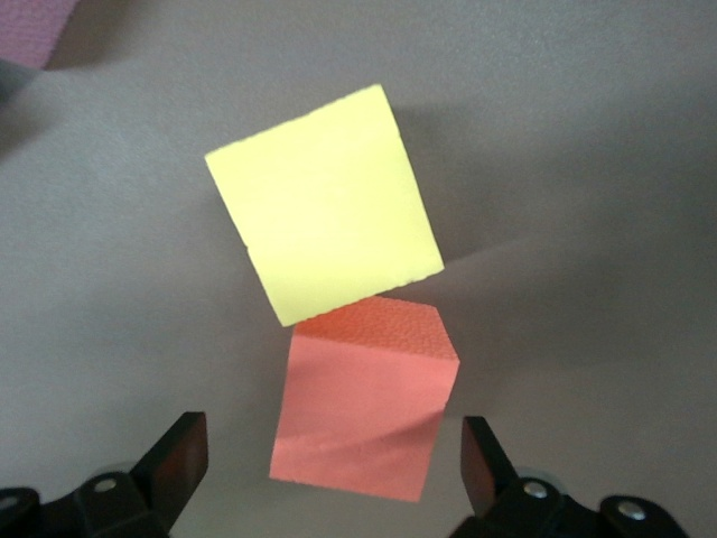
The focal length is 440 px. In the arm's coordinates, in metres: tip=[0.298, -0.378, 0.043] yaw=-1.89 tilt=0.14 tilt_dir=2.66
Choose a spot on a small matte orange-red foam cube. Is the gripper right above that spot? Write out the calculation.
Small matte orange-red foam cube: at (365, 405)
Where the gripper would land: (334, 438)
Error right in the image: about 0.012 m
Error up in the image: about 0.018 m
Image right, in the arm's axes = (cos(yaw), sin(yaw)) = (cos(-1.89), sin(-1.89)) = (-0.314, -0.949)
Image up, in the arm's axes = (-sin(yaw), cos(yaw)) = (0.949, -0.314)
Move = error right * image right + error up * image up = 0.012 * (-0.314, -0.949) + 0.018 * (0.949, -0.314) = (0.013, -0.017) m
New position = tip + move = (0.298, -0.378) + (0.013, -0.017) = (0.311, -0.395) m
Distance to move = sqrt(0.013^2 + (-0.017)^2) = 0.021 m
Lined up (within 0.02 m)? 0.021 >= 0.02, so no
